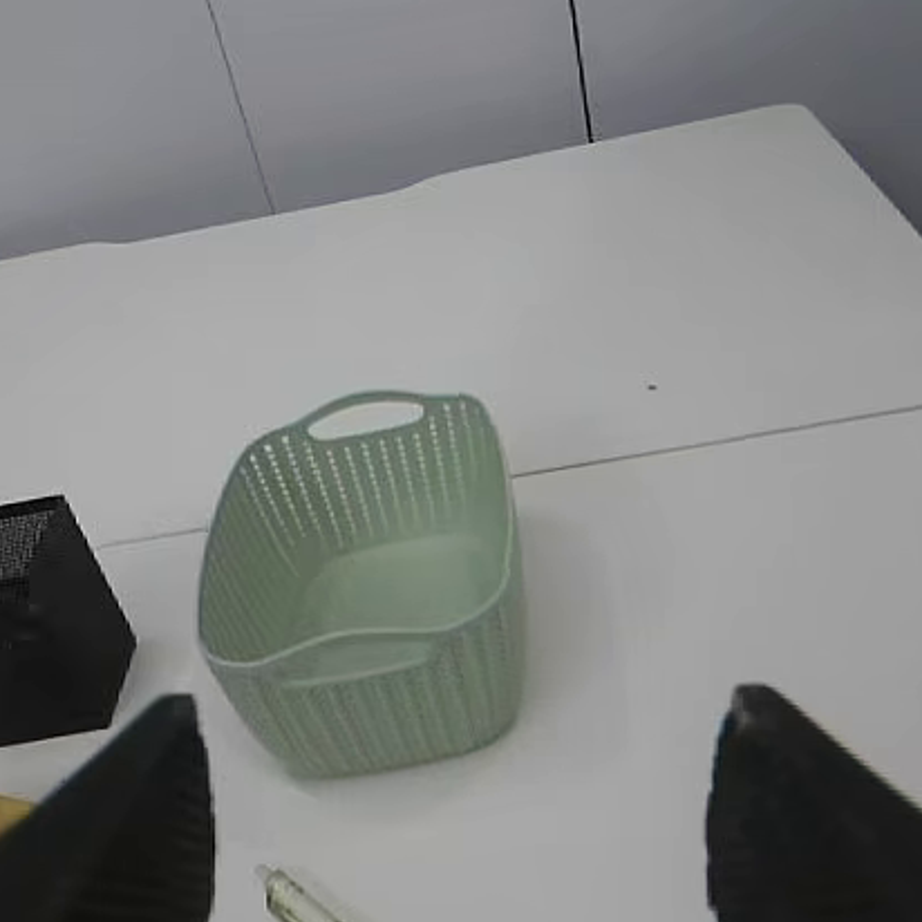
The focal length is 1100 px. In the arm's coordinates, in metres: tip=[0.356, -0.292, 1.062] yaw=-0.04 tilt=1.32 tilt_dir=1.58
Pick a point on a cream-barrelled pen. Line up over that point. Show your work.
Cream-barrelled pen: pixel (292, 907)
Spot straight below the gripper: below the picture
Offset right in the picture ≈ -0.123 m
Offset up in the picture ≈ 0.170 m
Picture right, in the arm's axes = (cos(yaw), sin(yaw)) = (cos(-0.04), sin(-0.04)) = (0.999, -0.040)
Picture up, in the arm's axes = (-sin(yaw), cos(yaw)) = (0.040, 0.999)
Move = offset right × picture right + offset up × picture up = -0.123 × (0.999, -0.040) + 0.170 × (0.040, 0.999) = (-0.116, 0.175) m
Goal = tip + move = (0.356, -0.292) + (-0.116, 0.175) = (0.240, -0.117) m
Distance to move = √((-0.116)² + 0.175²) = 0.210 m
Lined up before moving (within 0.02 m)? 0.210 ≥ 0.02, so no
